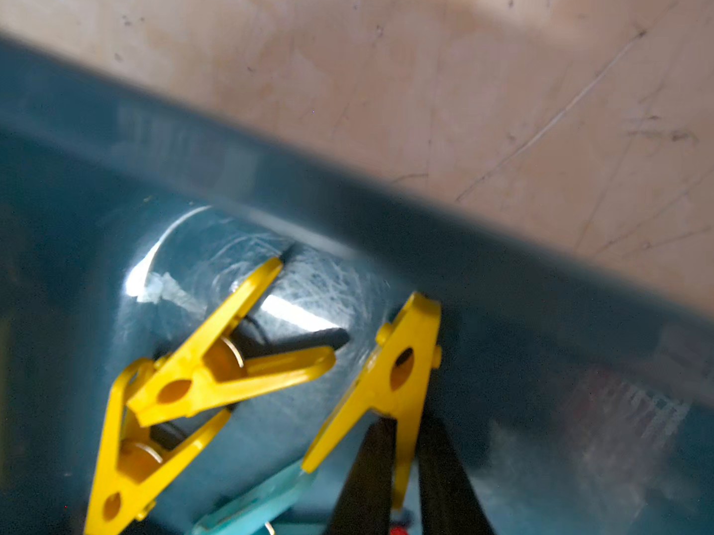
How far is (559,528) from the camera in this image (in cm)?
9.6

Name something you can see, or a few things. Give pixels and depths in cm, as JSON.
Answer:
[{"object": "yellow clothespin", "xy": [399, 372], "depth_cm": 8.8}]

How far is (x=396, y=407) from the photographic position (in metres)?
0.087

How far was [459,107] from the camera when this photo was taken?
0.081 meters

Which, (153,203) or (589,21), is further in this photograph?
(153,203)

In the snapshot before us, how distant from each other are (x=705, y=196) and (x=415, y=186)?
0.240ft

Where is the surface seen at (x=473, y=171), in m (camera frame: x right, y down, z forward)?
(0.031, -0.023, 0.084)

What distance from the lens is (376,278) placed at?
0.091 m

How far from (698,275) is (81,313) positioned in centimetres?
16.9

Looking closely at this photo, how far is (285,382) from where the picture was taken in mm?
91

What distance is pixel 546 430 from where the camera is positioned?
0.091m

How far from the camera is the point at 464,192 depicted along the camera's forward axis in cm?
8.5

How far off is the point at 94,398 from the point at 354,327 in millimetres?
85

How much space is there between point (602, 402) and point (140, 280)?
0.135 metres

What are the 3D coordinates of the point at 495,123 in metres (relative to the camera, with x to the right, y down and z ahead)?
(0.035, -0.034, 0.080)

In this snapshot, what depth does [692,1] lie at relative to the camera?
0.066m

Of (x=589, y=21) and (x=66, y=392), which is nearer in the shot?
(x=589, y=21)
